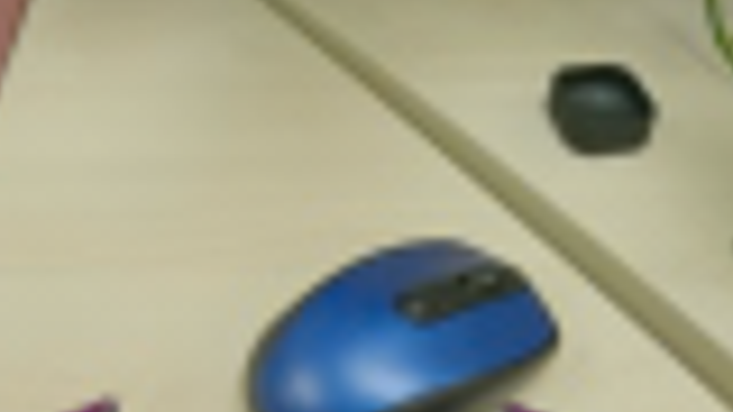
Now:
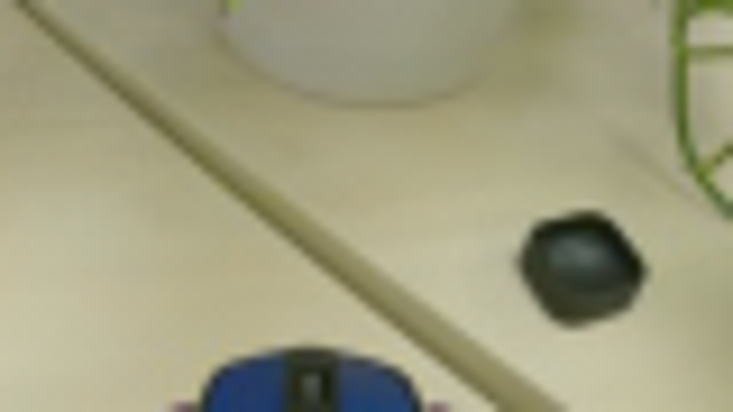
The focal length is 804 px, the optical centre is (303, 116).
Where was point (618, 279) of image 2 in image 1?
[630, 118]
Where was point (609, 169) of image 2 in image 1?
[645, 42]
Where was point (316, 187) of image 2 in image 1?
[382, 39]
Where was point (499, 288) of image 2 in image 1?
[527, 122]
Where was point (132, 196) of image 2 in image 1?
[228, 40]
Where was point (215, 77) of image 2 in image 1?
out of view
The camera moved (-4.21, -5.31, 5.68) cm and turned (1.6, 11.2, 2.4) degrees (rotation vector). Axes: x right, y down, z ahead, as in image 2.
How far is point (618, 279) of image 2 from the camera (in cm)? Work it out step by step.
Same point in image 1: (630, 118)
Lens distortion: too large to triangulate
Depth ≈ 26.1 cm
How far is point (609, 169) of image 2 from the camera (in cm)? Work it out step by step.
Same point in image 1: (645, 42)
Lens distortion: too large to triangulate
Depth ≈ 33.5 cm
